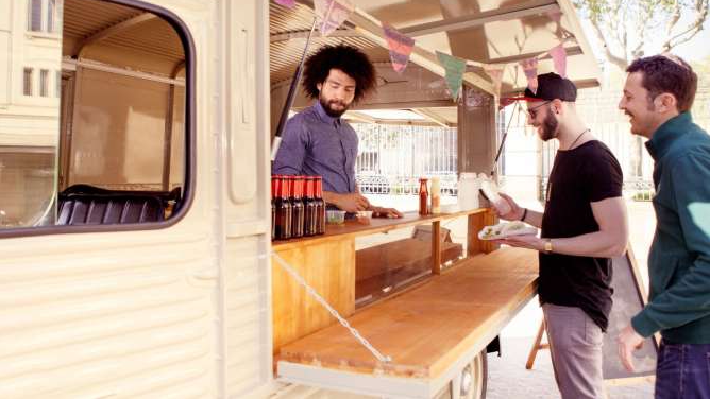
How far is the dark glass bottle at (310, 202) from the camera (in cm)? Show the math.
Edge pixels: (310, 176), (309, 236)
True size ~ 27.4 cm
Apparent size = sqrt((310 - 309)**2 + (236 - 176)**2) = 60 px
Focal length ~ 650 px
Depth = focal length * true size / apparent size = 650 * 27.4 / 60 = 296.8 cm
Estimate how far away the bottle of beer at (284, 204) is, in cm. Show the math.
Edge pixels: (283, 176), (283, 239)
True size ~ 27.6 cm
Apparent size = 239 - 176 = 63 px
Depth = focal length * true size / apparent size = 650 * 27.6 / 63 = 284.8 cm
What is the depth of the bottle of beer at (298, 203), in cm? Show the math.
Edge pixels: (298, 176), (297, 238)
True size ~ 27.8 cm
Apparent size = sqrt((298 - 297)**2 + (238 - 176)**2) = 62 px
Depth = focal length * true size / apparent size = 650 * 27.8 / 62 = 291.5 cm
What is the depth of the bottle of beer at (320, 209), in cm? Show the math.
Edge pixels: (318, 176), (320, 234)
True size ~ 27.6 cm
Apparent size = sqrt((320 - 318)**2 + (234 - 176)**2) = 58 px
Depth = focal length * true size / apparent size = 650 * 27.6 / 58 = 309.3 cm
